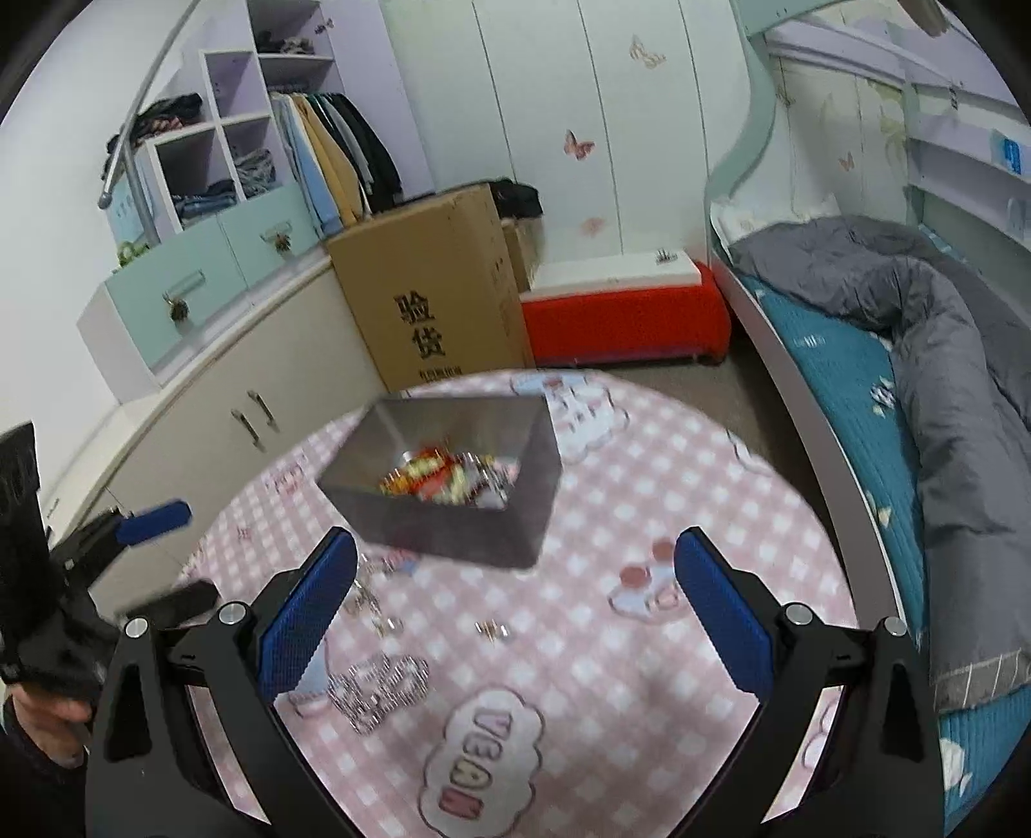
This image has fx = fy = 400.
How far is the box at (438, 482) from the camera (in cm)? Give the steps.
True size: about 11.2 cm
Edges: (425, 553), (454, 397)
Apparent size = sqrt((454 - 425)^2 + (553 - 397)^2) = 159 px
Distance = focal length * true size / apparent size = 400 * 11.2 / 159 = 28.2 cm
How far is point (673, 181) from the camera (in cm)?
129.4
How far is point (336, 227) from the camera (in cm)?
109.6
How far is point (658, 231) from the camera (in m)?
1.449
